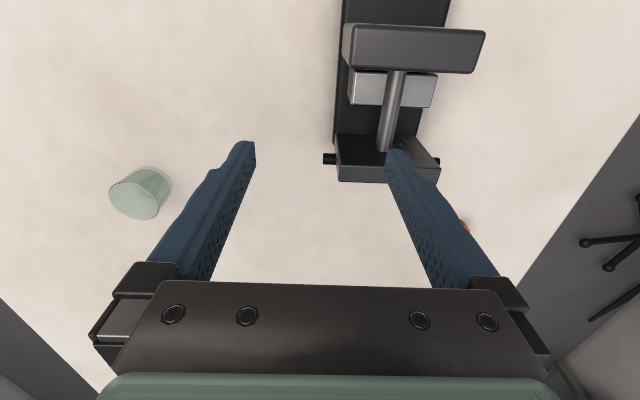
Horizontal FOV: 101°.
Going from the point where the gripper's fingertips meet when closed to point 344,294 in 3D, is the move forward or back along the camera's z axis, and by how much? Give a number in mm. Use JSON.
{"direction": "back", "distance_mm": 104}

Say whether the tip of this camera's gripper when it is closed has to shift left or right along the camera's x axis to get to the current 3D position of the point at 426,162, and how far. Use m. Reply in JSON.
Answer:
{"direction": "right", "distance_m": 0.131}

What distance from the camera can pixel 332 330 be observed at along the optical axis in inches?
2.15

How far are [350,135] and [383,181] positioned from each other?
105 millimetres

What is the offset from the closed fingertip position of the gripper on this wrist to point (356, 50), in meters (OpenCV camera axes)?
(0.033, -0.113, 0.082)

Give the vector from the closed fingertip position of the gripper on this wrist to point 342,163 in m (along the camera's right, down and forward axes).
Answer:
(0.026, -0.017, 0.151)

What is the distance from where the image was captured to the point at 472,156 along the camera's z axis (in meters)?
0.453

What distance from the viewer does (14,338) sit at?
2163 mm

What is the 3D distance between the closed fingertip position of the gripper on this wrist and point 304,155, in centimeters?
29.0

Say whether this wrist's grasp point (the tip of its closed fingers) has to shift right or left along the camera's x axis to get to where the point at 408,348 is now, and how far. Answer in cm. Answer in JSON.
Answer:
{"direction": "right", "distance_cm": 1.7}

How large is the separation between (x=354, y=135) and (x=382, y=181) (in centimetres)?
10.3

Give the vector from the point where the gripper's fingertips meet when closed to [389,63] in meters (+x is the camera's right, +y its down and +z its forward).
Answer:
(0.066, -0.104, 0.088)

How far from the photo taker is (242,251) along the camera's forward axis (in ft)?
1.899

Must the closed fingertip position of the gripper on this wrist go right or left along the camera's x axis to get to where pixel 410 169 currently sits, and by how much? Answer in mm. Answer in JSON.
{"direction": "right", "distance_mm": 47}

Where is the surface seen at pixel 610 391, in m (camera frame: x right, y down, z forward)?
(2.183, 1.439, 1.999)

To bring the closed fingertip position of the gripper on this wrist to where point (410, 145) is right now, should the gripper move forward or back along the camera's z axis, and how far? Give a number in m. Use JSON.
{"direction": "forward", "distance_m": 0.206}

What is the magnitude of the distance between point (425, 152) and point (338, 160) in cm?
12.1

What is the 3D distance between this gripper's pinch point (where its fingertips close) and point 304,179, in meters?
0.313

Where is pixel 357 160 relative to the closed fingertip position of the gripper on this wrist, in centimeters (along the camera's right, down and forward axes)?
(4.5, -2.2, 15.9)

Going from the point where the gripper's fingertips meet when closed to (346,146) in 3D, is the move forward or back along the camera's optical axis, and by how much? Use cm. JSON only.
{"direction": "forward", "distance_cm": 19.4}
